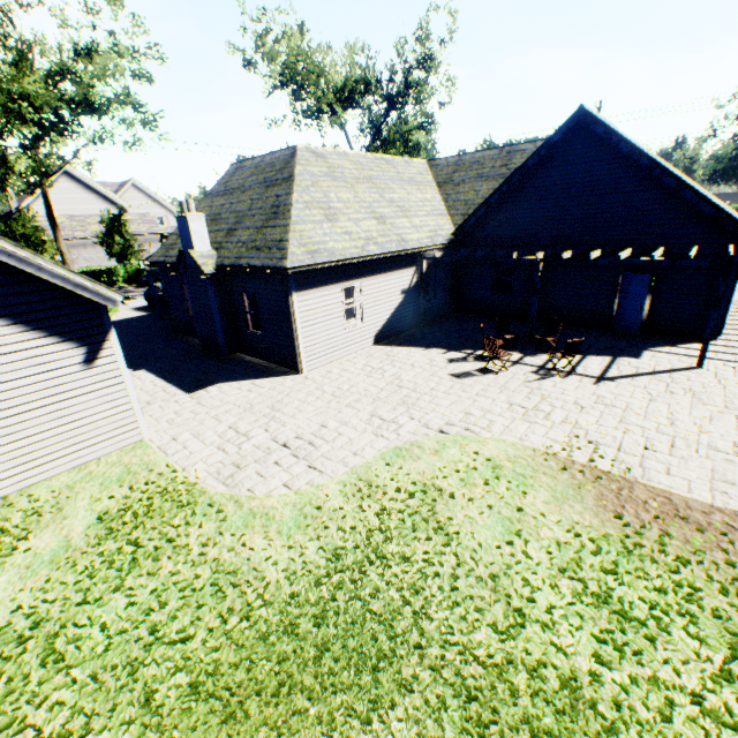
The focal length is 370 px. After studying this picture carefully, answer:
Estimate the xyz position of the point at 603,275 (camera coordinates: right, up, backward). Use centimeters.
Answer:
(908, 364, -1427)

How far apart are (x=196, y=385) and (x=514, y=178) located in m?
14.4

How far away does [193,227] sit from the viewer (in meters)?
13.1

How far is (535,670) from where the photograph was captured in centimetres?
390

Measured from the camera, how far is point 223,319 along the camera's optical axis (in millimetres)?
14086

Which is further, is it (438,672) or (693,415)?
(693,415)

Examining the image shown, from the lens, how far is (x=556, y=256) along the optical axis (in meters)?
15.2

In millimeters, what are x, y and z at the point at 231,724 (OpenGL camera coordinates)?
(-1354, -3495, -3625)

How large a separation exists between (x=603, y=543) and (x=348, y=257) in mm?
10274

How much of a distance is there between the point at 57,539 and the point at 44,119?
89.9 feet

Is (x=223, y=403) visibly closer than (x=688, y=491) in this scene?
No

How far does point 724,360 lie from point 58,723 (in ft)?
53.1

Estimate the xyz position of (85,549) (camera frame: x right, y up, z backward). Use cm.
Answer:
(-448, -286, -584)

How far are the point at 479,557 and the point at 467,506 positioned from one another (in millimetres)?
1009

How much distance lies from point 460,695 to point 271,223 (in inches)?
519

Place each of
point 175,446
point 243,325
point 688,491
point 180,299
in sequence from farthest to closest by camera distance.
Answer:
point 180,299, point 243,325, point 175,446, point 688,491

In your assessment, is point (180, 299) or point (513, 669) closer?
point (513, 669)

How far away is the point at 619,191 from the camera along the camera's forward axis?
13.2m

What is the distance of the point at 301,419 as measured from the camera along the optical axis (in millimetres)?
9367

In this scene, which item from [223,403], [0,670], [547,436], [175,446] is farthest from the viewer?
[223,403]

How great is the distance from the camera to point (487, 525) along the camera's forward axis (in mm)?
5793

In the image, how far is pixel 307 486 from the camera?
6930 millimetres

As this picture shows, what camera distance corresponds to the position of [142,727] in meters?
3.68
